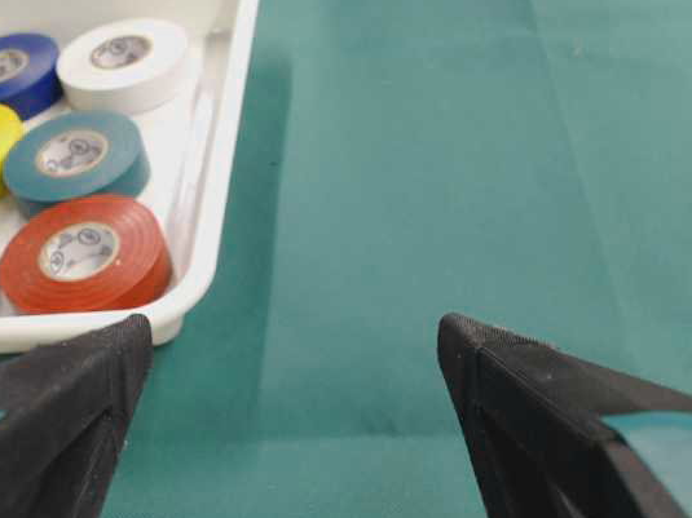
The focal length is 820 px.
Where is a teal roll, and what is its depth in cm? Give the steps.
Location: (80, 154)
Edges: (4, 174), (142, 146)
Span in pixels = √((142 − 4)² + (174 − 146)²) = 141 px
Actual span ≈ 7.1 cm
Depth = focal length × actual span ÷ span in pixels = 820 × 7.1 ÷ 141 = 41.3 cm
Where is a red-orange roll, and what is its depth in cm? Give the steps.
Location: (92, 253)
Edges: (1, 257), (165, 249)
Span in pixels = √((165 − 1)² + (257 − 249)²) = 164 px
Actual span ≈ 7.5 cm
Depth = focal length × actual span ÷ span in pixels = 820 × 7.5 ÷ 164 = 37.5 cm
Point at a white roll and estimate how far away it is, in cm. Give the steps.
Location: (127, 66)
Edges: (57, 70), (187, 64)
Span in pixels = √((187 − 57)² + (70 − 64)²) = 130 px
Actual span ≈ 7.6 cm
Depth = focal length × actual span ÷ span in pixels = 820 × 7.6 ÷ 130 = 47.9 cm
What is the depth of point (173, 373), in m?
0.338
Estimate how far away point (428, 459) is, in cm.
29.3
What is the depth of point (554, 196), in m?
0.372
